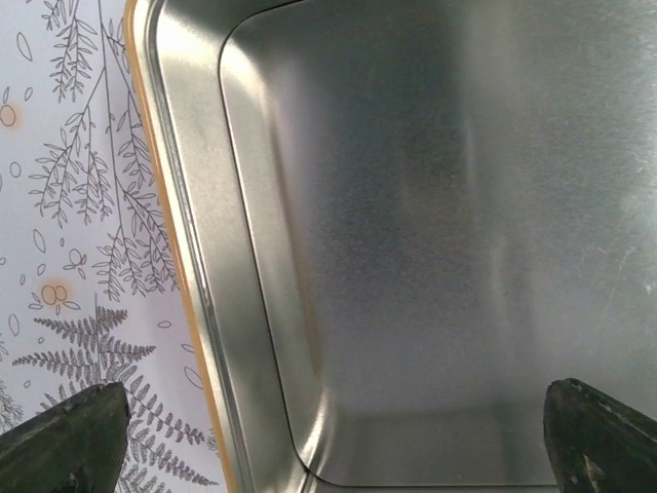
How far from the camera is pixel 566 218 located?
146 millimetres

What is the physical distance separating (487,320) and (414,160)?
0.062 m

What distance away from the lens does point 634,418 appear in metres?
0.071

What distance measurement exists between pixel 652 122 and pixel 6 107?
24.0cm

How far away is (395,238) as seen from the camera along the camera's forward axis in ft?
0.523

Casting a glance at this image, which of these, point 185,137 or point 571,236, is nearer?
point 185,137

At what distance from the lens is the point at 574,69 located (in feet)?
0.453

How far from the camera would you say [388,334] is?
0.167 m

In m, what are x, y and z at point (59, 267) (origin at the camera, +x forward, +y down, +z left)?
(0.193, 0.009, 0.118)

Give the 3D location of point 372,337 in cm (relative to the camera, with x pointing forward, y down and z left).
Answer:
(16.8, 3.4, -1.6)

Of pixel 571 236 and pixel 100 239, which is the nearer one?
pixel 571 236

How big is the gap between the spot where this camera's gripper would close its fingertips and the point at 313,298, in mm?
77

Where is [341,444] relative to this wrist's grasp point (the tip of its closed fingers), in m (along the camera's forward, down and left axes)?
(0.084, 0.046, -0.004)

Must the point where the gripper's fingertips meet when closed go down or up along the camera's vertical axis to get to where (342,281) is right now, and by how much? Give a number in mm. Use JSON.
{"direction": "up", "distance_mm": 21}

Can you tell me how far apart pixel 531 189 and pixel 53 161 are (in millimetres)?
186

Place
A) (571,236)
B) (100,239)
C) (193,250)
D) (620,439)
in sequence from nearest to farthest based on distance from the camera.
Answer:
(620,439) → (193,250) → (571,236) → (100,239)

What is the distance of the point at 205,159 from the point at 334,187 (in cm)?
4.8

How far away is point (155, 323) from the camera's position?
0.616 feet

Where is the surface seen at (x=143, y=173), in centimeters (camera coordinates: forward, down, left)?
(17.6, -2.9, 7.4)

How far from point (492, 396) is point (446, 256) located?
5.5 centimetres

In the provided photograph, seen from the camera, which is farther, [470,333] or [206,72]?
[470,333]

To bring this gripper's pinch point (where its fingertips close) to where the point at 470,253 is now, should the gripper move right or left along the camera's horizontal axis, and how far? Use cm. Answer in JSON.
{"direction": "right", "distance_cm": 4.8}

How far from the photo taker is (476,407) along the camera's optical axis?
165mm

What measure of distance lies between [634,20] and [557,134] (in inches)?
1.50

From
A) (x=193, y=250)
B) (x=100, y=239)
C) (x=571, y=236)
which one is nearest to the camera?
(x=193, y=250)

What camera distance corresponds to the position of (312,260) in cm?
16.7

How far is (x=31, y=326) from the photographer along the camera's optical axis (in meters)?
0.202
